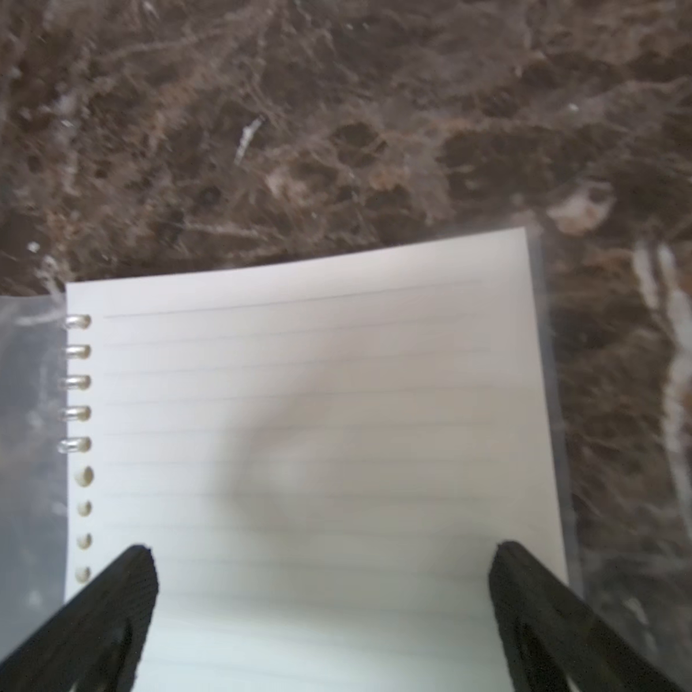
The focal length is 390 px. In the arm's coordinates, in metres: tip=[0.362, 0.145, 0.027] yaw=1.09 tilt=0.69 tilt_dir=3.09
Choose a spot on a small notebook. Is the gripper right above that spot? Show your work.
Small notebook: at (311, 436)
Going straight down, the gripper lands at: (344, 540)
Offset right in the picture ≈ -0.010 m
Offset up in the picture ≈ 0.028 m
Picture right, in the arm's axes = (cos(yaw), sin(yaw)) = (cos(1.09), sin(1.09)) = (0.462, 0.887)
Picture up, in the arm's axes = (-sin(yaw), cos(yaw)) = (-0.887, 0.462)
Move = offset right × picture right + offset up × picture up = -0.010 × (0.462, 0.887) + 0.028 × (-0.887, 0.462) = (-0.029, 0.004) m
Target = tip + move = (0.362, 0.145) + (-0.029, 0.004) = (0.333, 0.149) m
Distance to move = √((-0.029)² + 0.004²) = 0.029 m
Lined up (within 0.02 m)? 0.029 ≥ 0.02, so no
